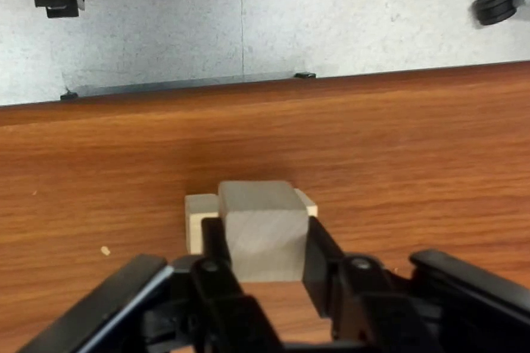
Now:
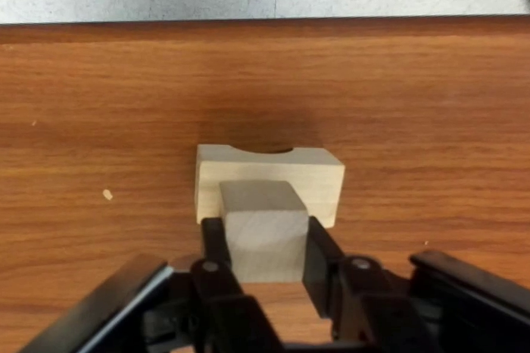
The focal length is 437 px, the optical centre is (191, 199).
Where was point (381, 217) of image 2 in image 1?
[354, 250]
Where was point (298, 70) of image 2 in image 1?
[268, 129]
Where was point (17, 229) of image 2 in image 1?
[23, 289]
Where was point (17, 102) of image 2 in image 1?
[18, 175]
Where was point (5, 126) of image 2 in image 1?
[8, 197]
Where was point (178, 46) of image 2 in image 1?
[161, 116]
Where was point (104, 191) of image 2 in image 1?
[102, 248]
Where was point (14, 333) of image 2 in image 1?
out of view
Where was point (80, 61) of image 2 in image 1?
[74, 135]
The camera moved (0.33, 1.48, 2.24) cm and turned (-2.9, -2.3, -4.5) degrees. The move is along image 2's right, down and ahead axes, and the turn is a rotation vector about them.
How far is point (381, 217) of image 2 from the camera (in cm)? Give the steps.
Same point in image 1: (354, 250)
Lens distortion: small
With the camera's turn undone = (354, 250) rotated by (2.9, 2.3, 4.5) degrees = (370, 242)
Shift in y = 242 - 217 = 25 px
Pixels from centre = 242 - 199 = 43 px
Depth = (focal length × move down - pixels from centre × move ahead) / shift = (437 × 1.48 - 43 × 2.24) / 25 = (646.76 - 96.32) / 25 = 550.44 / 25 = 22.0 cm
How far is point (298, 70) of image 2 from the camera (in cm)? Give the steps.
Same point in image 1: (268, 129)
Lens distortion: small
With the camera's turn undone = (268, 129) rotated by (2.9, 2.3, 4.5) degrees = (293, 113)
Shift in y = 113 - 70 = 43 px
Pixels from centre = 113 - 199 = -86 px
Depth = (focal length × move down - pixels from centre × move ahead) / shift = (437 × 1.48 - (-86) × 2.24) / 43 = (646.76 - (-192.64)) / 43 = 839.4 / 43 = 19.5 cm
